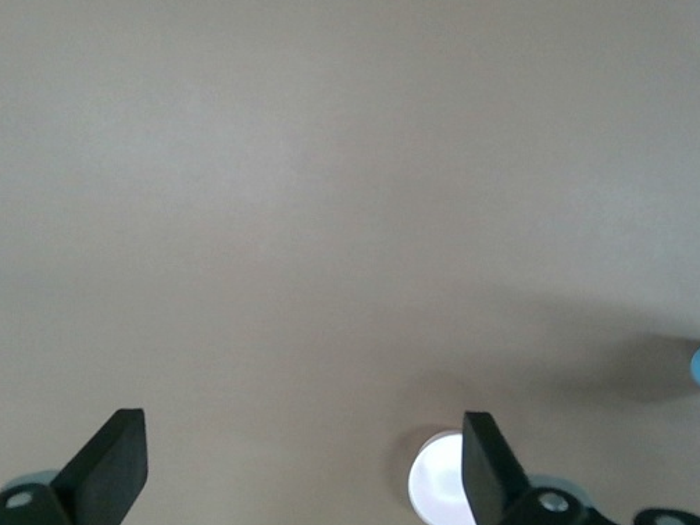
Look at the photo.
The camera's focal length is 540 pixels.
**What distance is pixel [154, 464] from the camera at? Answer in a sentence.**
The camera is 0.699 m from pixel [154, 464].

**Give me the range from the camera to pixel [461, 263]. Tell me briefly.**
Roughly 0.661 m from the viewpoint.

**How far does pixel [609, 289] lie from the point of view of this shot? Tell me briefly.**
0.655 m, roughly.

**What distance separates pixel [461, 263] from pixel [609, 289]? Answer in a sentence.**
They're about 0.179 m apart.

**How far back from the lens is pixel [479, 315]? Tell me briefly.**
Close to 0.665 m.

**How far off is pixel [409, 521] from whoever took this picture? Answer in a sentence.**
That's 0.689 m.

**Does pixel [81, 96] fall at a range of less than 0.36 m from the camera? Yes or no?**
no

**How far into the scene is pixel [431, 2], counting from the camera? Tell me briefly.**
Somewhere near 0.639 m.

